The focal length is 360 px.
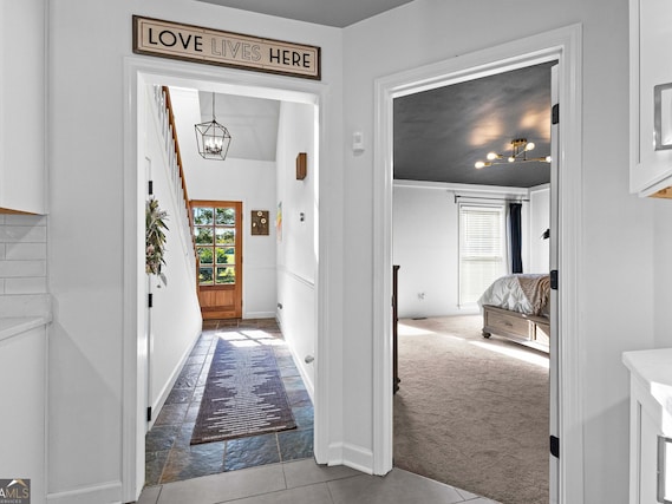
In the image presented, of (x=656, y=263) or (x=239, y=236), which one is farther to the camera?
(x=239, y=236)

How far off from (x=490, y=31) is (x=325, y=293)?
1579mm

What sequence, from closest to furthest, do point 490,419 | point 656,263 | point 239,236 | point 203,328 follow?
1. point 656,263
2. point 490,419
3. point 203,328
4. point 239,236

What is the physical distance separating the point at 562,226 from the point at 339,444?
1676 millimetres

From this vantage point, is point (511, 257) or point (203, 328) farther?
point (511, 257)

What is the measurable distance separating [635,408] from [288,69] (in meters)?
2.14

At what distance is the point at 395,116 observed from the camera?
3670 mm

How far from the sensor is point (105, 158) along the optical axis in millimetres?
1772

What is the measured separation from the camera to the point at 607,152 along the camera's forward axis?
1450 millimetres

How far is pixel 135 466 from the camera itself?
1773mm

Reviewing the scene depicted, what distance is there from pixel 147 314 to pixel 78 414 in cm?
69

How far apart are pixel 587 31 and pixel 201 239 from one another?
6.24m

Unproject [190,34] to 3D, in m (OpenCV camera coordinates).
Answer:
(-0.77, -1.15, 1.89)

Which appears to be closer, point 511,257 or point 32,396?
point 32,396

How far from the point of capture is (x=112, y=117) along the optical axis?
5.84ft

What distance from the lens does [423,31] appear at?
1915 mm

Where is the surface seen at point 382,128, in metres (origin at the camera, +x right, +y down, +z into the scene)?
(0.26, -0.70, 2.03)

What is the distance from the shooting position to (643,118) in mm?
1052

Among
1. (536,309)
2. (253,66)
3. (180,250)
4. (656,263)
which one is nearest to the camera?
(656,263)

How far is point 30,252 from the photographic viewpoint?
5.54ft

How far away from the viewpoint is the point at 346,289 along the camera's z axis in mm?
2143

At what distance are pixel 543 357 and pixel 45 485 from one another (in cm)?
462

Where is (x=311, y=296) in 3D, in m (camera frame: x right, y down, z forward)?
(-0.22, 0.41, 3.23)
